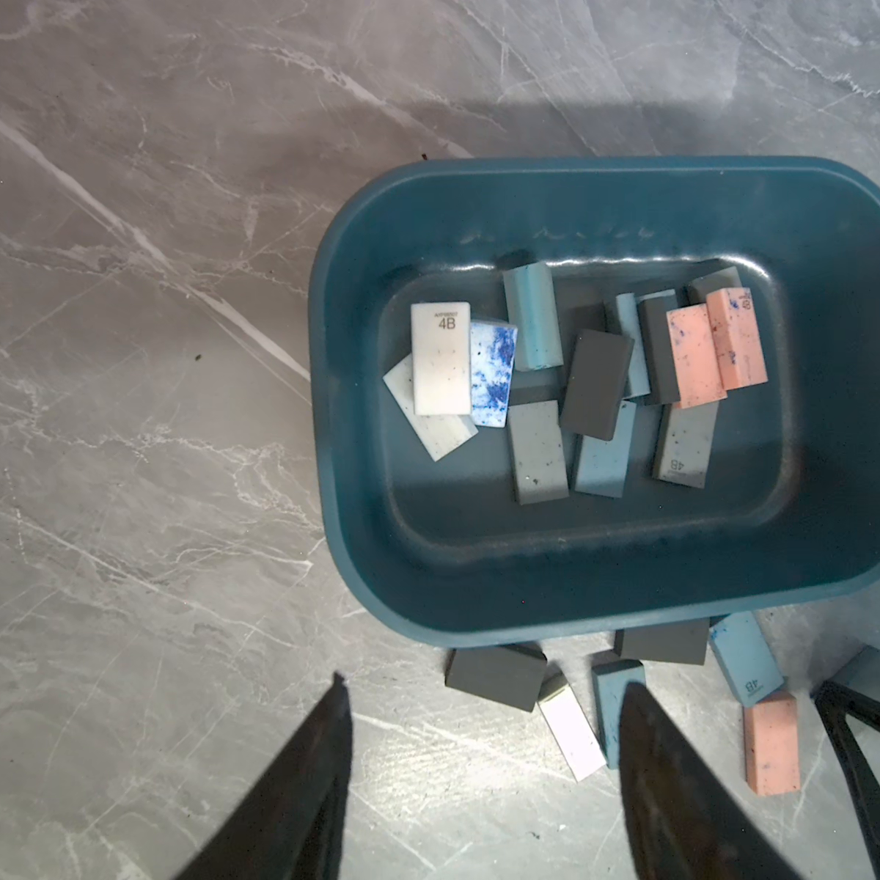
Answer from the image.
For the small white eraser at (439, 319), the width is 0.023 metres.
